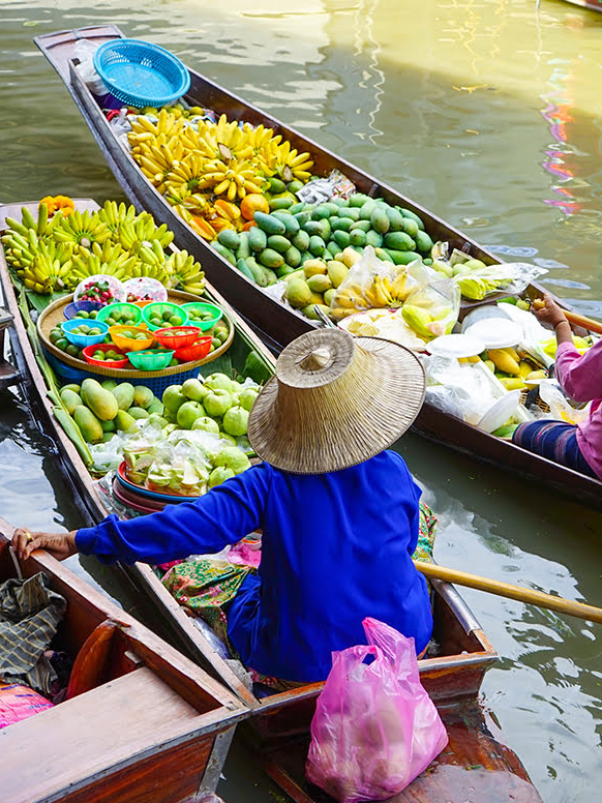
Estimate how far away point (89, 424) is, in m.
4.082
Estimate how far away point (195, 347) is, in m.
4.422
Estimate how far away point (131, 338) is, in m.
4.387
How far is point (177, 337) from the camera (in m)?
4.414
